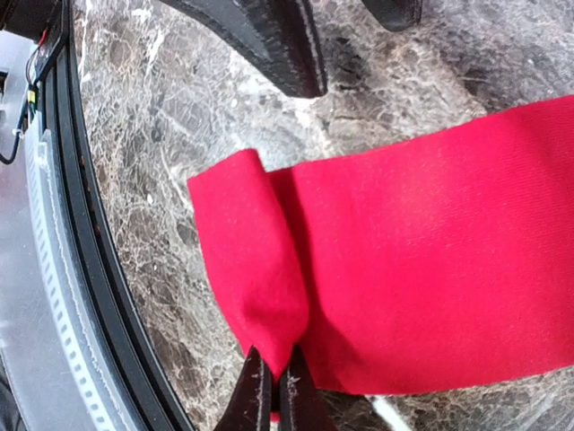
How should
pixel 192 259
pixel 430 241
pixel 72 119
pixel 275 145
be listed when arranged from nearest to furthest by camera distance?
pixel 430 241
pixel 275 145
pixel 192 259
pixel 72 119

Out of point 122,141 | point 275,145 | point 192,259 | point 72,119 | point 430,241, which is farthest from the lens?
point 72,119

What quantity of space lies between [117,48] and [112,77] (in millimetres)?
19

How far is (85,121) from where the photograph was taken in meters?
0.168

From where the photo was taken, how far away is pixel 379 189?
0.080 m

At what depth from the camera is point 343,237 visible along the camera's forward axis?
0.085 metres

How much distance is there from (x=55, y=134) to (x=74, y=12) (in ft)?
0.370

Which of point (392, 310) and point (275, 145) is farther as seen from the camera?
point (275, 145)

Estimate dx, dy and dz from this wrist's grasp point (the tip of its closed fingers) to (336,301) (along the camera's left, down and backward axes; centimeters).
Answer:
(-1.6, -0.5, -0.5)

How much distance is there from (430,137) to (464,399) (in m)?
0.081

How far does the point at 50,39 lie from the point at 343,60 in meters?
0.296

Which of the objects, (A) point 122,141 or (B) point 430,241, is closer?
(B) point 430,241

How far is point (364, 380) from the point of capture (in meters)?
0.086

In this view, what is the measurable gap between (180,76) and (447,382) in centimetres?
15.2

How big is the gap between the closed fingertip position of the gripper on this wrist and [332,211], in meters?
0.035

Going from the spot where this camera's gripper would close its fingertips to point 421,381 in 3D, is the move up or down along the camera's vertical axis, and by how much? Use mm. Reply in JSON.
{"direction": "down", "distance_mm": 20}

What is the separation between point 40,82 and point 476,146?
13.40 inches

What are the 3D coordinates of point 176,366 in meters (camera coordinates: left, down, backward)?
(0.052, 0.077, -0.139)

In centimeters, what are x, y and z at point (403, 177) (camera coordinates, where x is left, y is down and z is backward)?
(-3.3, -1.0, -7.6)

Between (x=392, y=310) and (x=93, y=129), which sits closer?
(x=392, y=310)

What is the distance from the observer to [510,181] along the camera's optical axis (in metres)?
0.062

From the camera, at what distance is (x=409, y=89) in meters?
0.077

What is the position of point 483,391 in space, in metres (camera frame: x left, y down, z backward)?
(-0.064, 0.054, -0.070)

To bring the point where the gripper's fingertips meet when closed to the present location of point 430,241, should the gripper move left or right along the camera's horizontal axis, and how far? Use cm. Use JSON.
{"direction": "right", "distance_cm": 3.9}

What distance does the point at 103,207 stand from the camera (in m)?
0.159

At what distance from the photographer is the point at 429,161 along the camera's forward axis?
0.073m

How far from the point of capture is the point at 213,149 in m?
0.113
